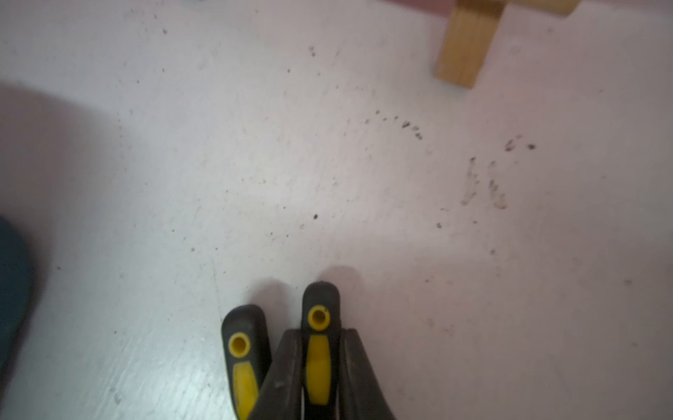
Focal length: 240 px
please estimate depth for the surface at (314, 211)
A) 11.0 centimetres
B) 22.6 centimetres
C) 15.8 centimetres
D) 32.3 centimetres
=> A
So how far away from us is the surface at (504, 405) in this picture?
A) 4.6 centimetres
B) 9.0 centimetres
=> B
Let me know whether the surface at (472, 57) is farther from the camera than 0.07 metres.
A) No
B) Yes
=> B
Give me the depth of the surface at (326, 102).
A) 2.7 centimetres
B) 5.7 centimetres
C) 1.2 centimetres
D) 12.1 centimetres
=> D
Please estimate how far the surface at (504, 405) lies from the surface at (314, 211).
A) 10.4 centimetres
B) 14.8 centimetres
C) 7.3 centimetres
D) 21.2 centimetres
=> A
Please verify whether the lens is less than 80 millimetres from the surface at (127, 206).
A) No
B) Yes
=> A
